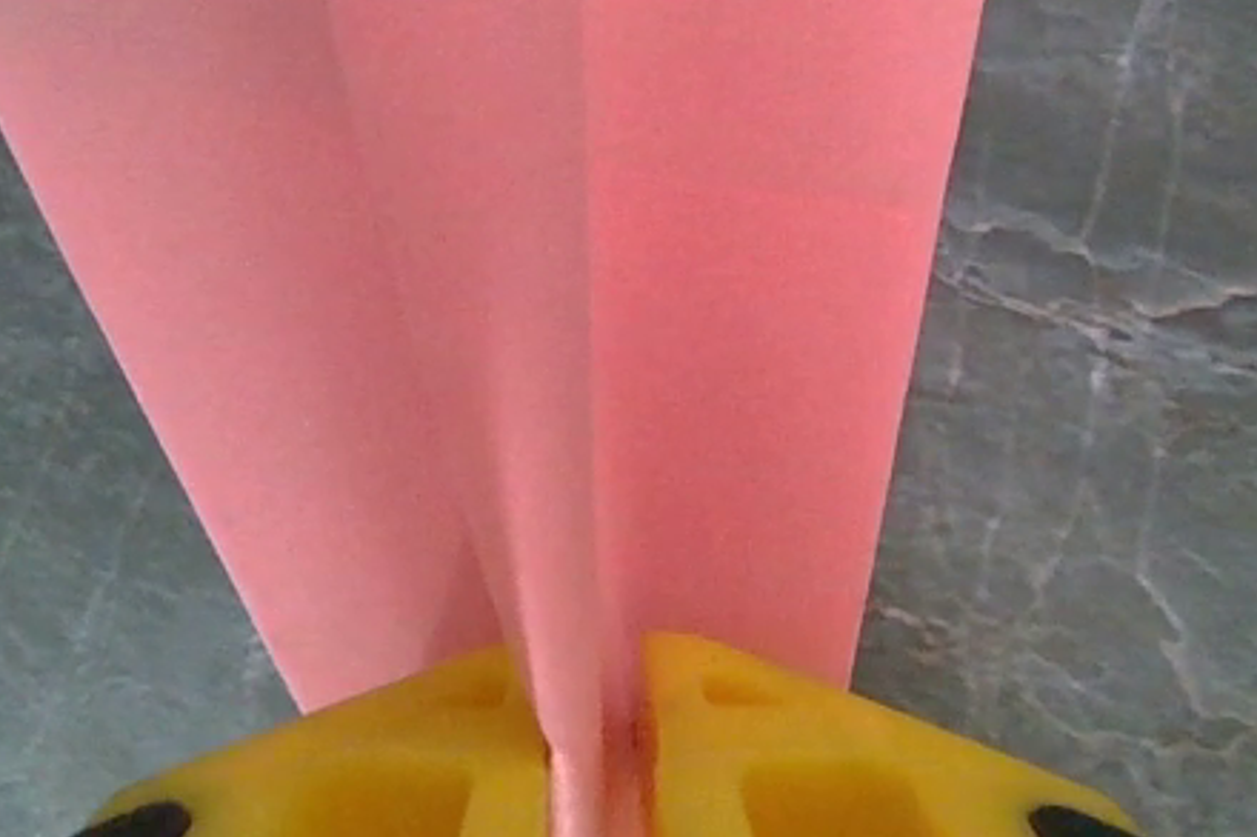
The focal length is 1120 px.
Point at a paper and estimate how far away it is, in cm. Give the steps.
Position in the image: (469, 4)
Opposite edges: (2, 121), (922, 298)
Span in pixels = √((922 - 2)² + (298 - 121)²) = 937 px
True span ≈ 8.9 cm
Depth = focal length × true span / span in pixels = 1120 × 8.9 / 937 = 10.6 cm
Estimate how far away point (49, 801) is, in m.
0.10
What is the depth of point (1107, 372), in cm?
9.7
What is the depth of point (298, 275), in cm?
10.2
